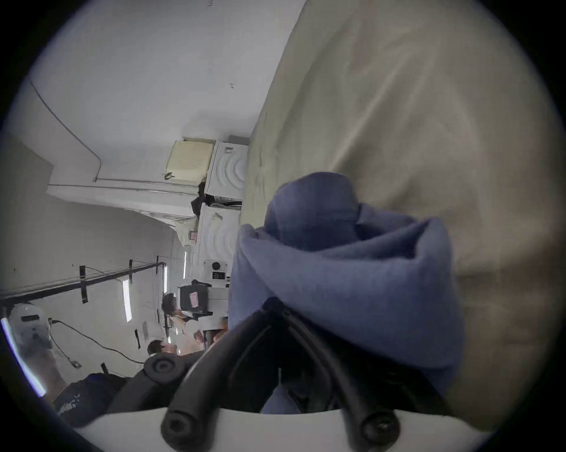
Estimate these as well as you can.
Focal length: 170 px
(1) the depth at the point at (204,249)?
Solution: The depth is 1.26 meters.
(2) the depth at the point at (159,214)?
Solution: The depth is 2.72 meters.
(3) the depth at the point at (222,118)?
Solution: The depth is 1.22 meters.
